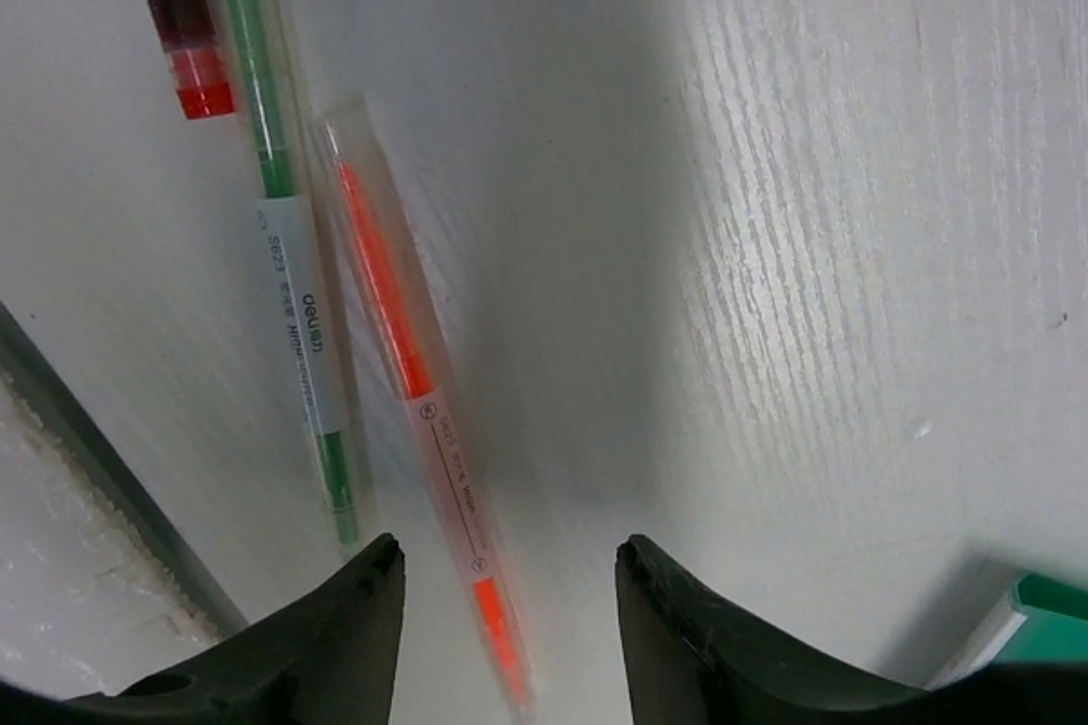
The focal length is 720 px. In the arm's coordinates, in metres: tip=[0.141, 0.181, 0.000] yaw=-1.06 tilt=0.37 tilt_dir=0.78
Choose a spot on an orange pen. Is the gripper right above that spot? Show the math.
Orange pen: at (427, 454)
Spot straight below the gripper: (514, 507)
Gap right in the image ≈ -0.019 m
Gap up in the image ≈ 0.014 m
Image right, in the arm's axes = (cos(yaw), sin(yaw)) = (cos(-1.06), sin(-1.06)) = (0.489, -0.872)
Image up, in the arm's axes = (-sin(yaw), cos(yaw)) = (0.872, 0.489)
Move = gap right * image right + gap up * image up = -0.019 * (0.489, -0.872) + 0.014 * (0.872, 0.489) = (0.003, 0.023) m
Target = tip + move = (0.141, 0.181) + (0.003, 0.023) = (0.144, 0.204) m
Length of the move = sqrt(0.003^2 + 0.023^2) = 0.023 m
Lined up (within 0.02 m)? 0.023 >= 0.02, so no
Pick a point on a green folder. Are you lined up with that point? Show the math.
Green folder: at (1050, 608)
Spot straight below the gripper: (514, 507)
Gap right in the image ≈ 0.113 m
Gap up in the image ≈ -0.011 m
Image right, in the arm's axes = (cos(yaw), sin(yaw)) = (cos(-1.06), sin(-1.06)) = (0.489, -0.872)
Image up, in the arm's axes = (-sin(yaw), cos(yaw)) = (0.872, 0.489)
Move = gap right * image right + gap up * image up = 0.113 * (0.489, -0.872) + (-0.011) * (0.872, 0.489) = (0.046, -0.104) m
Target = tip + move = (0.141, 0.181) + (0.046, -0.104) = (0.187, 0.077) m
Length of the move = sqrt(0.046^2 + (-0.104)^2) = 0.114 m
Lined up (within 0.02 m)? 0.114 >= 0.02, so no
